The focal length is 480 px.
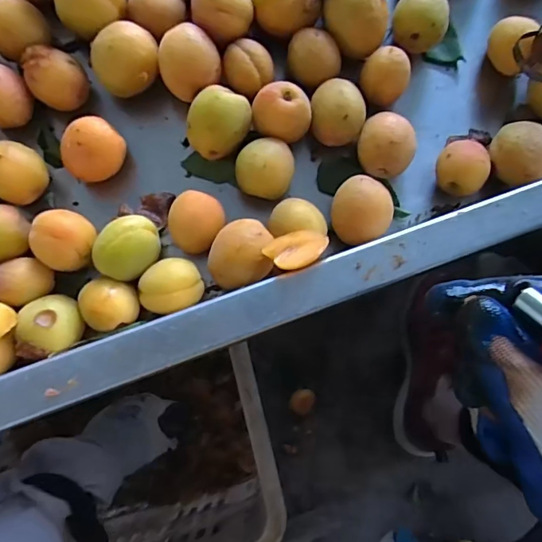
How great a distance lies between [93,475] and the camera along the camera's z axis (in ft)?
1.325

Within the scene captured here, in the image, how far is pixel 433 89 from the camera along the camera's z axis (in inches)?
13.91

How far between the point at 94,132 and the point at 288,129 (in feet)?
0.383

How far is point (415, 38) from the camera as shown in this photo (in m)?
0.334

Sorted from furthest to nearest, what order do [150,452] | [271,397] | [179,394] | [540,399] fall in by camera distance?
1. [271,397]
2. [179,394]
3. [150,452]
4. [540,399]

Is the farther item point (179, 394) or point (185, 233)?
point (179, 394)

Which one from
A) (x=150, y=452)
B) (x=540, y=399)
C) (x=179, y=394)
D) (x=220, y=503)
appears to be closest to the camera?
(x=540, y=399)

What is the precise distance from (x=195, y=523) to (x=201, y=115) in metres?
0.422

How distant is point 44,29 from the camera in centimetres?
31.8

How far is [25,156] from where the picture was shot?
0.305 metres

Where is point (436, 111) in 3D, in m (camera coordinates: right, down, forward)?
(0.119, -0.113, 0.352)

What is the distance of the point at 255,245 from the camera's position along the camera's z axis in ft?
0.941

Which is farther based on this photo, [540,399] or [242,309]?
[242,309]

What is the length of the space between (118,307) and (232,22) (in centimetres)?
18.8

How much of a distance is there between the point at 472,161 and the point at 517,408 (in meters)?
0.191

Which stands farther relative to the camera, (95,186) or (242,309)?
(95,186)

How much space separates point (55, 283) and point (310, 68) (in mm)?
210

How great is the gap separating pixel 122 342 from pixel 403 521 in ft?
2.010

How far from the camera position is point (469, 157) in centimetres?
30.9

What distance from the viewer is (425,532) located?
0.669m

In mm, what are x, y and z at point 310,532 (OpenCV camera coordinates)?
(56, 372, 656)

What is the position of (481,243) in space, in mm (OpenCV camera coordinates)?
(124, -16, 281)

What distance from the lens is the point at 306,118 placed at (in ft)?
1.017
